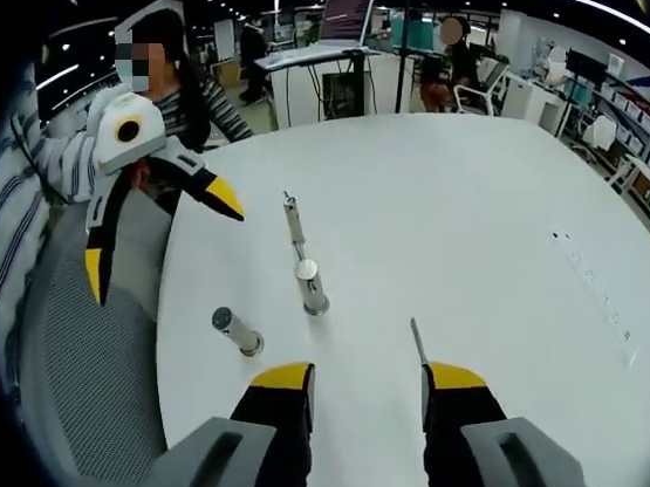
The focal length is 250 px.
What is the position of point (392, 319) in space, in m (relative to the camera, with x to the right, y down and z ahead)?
(0.064, 0.072, 0.221)

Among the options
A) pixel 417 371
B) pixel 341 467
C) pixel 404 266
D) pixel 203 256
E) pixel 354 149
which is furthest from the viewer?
pixel 354 149

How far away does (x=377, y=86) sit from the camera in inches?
69.76

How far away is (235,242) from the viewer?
12.07 inches

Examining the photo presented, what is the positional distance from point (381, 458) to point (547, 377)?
0.188m

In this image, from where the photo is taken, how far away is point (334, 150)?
440 millimetres

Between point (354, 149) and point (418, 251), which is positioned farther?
point (354, 149)

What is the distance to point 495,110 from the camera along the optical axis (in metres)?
2.450

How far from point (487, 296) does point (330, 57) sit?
0.604 metres

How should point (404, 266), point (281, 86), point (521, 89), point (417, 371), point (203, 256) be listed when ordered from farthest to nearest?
point (521, 89) → point (281, 86) → point (203, 256) → point (404, 266) → point (417, 371)

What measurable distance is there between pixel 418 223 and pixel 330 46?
23.60 inches

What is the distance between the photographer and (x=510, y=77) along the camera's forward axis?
6.574 feet

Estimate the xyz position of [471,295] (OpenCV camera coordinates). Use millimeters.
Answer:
(154, 55, 226)

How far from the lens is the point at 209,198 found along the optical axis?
207mm

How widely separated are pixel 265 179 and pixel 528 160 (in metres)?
0.584

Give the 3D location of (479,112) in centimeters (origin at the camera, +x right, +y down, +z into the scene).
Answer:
(122.9, -111.3, 154.7)

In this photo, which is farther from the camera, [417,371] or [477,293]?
[477,293]

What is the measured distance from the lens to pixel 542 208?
12.09 inches

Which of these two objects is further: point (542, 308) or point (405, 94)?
point (405, 94)

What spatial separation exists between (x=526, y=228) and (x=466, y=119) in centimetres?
45.1

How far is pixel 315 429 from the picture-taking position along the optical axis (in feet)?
0.529

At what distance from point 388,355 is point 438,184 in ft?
0.910

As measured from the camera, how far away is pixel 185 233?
1.086 feet
